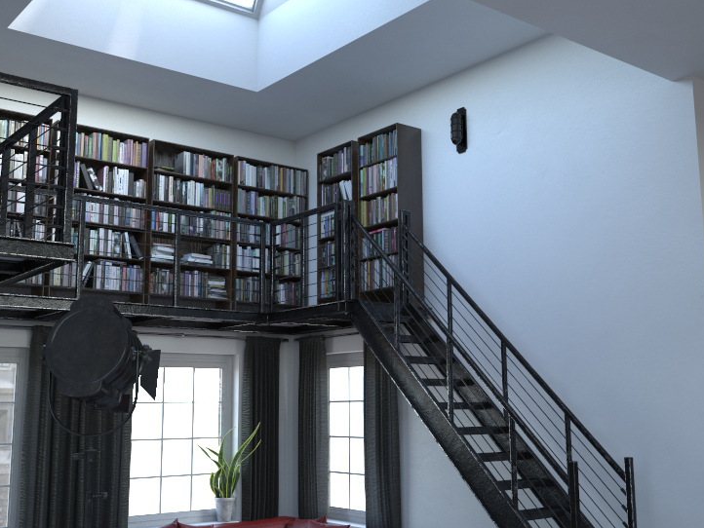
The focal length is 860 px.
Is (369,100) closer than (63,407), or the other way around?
(63,407)

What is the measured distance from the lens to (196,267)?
817cm

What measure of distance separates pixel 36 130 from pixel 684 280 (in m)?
4.13

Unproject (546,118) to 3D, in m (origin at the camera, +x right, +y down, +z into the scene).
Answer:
(1.50, -1.12, 6.64)

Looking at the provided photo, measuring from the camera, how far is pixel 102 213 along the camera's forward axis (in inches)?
273

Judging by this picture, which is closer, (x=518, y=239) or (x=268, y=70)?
(x=518, y=239)

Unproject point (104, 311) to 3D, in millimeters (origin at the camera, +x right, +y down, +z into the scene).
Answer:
(-905, 173, 3164)

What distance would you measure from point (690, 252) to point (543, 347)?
1.34 metres

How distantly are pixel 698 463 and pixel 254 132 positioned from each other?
551 centimetres

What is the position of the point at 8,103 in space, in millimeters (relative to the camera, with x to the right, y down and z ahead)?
(-2988, -1395, 7502)

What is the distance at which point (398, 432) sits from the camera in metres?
7.57

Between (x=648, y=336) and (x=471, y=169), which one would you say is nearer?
(x=648, y=336)

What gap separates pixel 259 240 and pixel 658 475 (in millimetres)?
3946

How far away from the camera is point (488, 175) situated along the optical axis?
7068mm

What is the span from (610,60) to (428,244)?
2.20 meters

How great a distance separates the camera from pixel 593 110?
6300 mm

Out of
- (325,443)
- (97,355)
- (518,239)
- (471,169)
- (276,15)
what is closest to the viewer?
(97,355)

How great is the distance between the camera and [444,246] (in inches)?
291

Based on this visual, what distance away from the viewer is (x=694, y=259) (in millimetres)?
5563

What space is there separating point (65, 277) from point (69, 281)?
0.05 meters

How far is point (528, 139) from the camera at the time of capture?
676cm

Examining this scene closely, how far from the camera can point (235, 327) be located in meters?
8.56

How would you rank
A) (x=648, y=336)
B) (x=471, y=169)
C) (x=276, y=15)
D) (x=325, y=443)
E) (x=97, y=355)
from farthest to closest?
(x=325, y=443) → (x=276, y=15) → (x=471, y=169) → (x=648, y=336) → (x=97, y=355)
